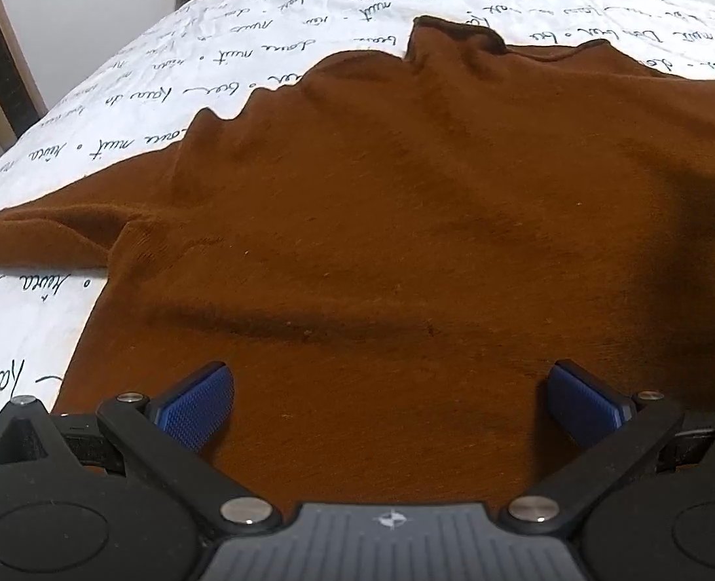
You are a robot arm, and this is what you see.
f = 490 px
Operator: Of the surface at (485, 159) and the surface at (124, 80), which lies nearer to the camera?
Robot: The surface at (485, 159), by the look of it.
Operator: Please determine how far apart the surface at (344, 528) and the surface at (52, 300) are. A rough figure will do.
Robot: Best guess: 23 centimetres.
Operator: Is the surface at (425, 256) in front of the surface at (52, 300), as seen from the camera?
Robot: Yep.
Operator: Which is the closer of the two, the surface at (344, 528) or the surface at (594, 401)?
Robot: The surface at (344, 528) is closer.
